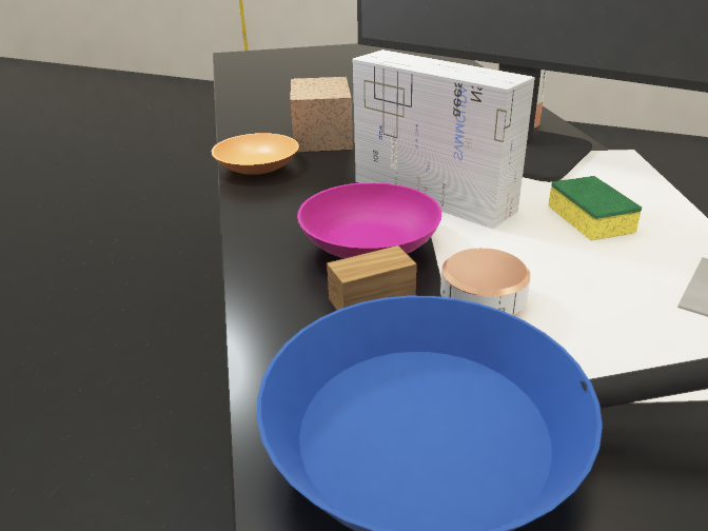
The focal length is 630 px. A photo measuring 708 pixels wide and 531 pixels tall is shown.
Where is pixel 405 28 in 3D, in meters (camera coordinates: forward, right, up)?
(0.964, 0.079, 0.364)

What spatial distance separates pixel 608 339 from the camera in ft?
1.84

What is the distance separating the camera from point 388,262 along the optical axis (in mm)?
605

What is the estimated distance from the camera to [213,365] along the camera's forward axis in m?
1.60

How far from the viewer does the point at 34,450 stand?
4.521 feet

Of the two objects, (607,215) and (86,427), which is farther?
(86,427)

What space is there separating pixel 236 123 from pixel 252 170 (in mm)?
260

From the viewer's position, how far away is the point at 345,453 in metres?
0.45

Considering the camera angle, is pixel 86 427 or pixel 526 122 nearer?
pixel 526 122

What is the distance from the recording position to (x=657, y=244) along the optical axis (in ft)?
2.31

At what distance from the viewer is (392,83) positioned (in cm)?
75.6

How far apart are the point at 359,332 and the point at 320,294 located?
0.11 meters

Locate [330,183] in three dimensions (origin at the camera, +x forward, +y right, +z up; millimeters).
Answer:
(870, -33, 113)

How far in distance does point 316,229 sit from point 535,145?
0.41 m

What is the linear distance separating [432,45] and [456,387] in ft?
2.03

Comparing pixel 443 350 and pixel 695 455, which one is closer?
pixel 695 455

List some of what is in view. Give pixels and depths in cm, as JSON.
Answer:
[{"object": "pan", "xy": [458, 412], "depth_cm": 48.5}, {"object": "can", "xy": [487, 278], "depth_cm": 58.9}, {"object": "bowl", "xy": [369, 218], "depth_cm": 76.3}]

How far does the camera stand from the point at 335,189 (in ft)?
2.50
